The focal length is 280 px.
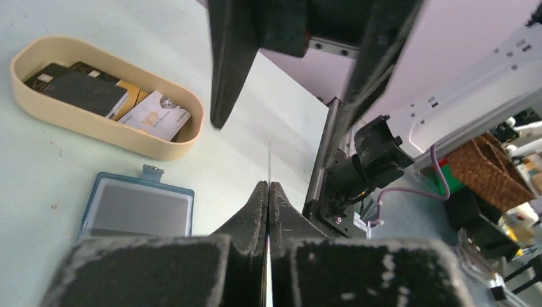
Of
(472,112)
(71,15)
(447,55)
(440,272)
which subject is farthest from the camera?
(447,55)

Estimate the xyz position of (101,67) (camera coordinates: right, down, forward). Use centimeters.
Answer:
(-21.2, -10.8, 33.8)

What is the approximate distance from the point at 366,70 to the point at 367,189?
1.131 ft

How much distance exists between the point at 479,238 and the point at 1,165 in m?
0.857

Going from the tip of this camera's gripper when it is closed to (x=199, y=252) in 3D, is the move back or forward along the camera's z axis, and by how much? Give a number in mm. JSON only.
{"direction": "back", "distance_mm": 117}

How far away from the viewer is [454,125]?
0.356 m

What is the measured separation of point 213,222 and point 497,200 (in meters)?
0.710

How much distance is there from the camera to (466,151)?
2.206 ft

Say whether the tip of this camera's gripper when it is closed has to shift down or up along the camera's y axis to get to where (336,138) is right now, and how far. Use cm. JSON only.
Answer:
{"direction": "up", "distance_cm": 2.7}

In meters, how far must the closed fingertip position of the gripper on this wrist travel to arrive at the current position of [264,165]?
0.286

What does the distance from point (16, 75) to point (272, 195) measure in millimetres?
300

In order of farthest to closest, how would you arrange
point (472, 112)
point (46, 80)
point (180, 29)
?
point (180, 29) > point (472, 112) > point (46, 80)

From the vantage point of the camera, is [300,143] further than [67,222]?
Yes

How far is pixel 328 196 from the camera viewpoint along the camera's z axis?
18.18 inches

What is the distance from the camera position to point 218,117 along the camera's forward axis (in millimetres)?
184

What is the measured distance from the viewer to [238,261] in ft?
0.141

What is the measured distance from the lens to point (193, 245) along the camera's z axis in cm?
3.3

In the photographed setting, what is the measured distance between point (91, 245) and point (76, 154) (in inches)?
12.20

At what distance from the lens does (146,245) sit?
33 mm

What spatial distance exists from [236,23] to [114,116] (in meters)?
0.206

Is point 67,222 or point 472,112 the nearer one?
point 67,222

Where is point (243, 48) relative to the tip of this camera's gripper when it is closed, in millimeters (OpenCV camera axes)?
(-18, -91, 39)

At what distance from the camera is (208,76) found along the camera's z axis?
0.482m

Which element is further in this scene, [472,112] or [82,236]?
[472,112]

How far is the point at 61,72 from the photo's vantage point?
303mm

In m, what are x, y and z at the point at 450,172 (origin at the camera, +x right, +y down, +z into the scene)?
(0.456, 0.046, 0.696)

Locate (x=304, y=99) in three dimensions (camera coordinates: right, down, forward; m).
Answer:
(0.075, -0.128, 0.637)
